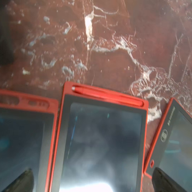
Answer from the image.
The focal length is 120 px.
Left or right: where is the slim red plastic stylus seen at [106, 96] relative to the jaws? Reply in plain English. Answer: With respect to the fingers, the slim red plastic stylus seen at [106, 96] is located on the right.
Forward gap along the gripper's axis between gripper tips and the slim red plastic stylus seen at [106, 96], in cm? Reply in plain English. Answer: Counting only the direction the gripper points, the slim red plastic stylus seen at [106, 96] is ahead of the jaw tips by 9.9 cm.
